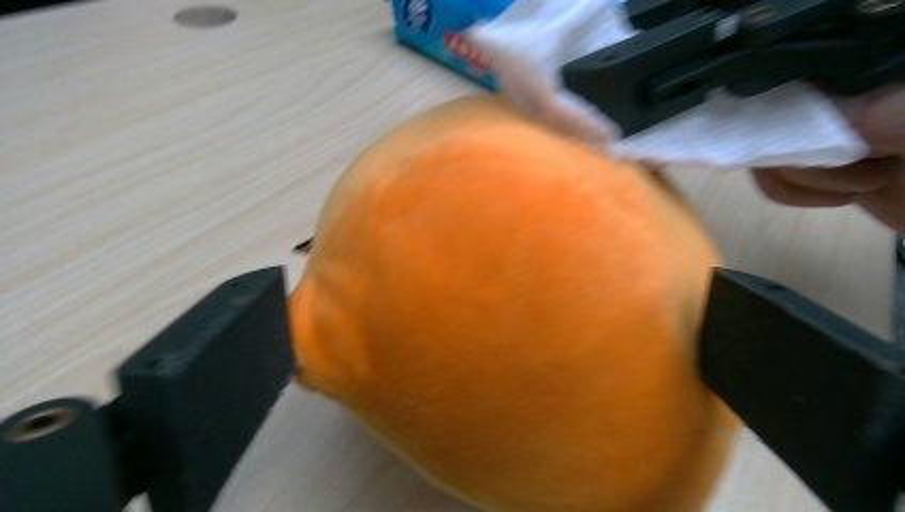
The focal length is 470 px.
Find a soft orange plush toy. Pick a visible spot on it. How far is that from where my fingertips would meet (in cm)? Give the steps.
Where the fingertips would meet: at (491, 287), depth ≈ 11.4 cm
Soft orange plush toy: at (498, 297), depth ≈ 9.6 cm
Forward = object depth − fingertip depth = 9.6 − 11.4 = -1.8 cm
Right of the fingertips ≈ 0.0 cm
Down from the fingertips ≈ 0.1 cm
Distance = √(forward² + right² + down²) = √((-1.8)² + 0.0² + 0.1²) = 1.8 cm
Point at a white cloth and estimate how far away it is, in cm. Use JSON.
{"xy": [784, 126], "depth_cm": 11.7}
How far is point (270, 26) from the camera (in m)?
0.39
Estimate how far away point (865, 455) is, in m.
0.06
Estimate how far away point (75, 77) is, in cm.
30.7
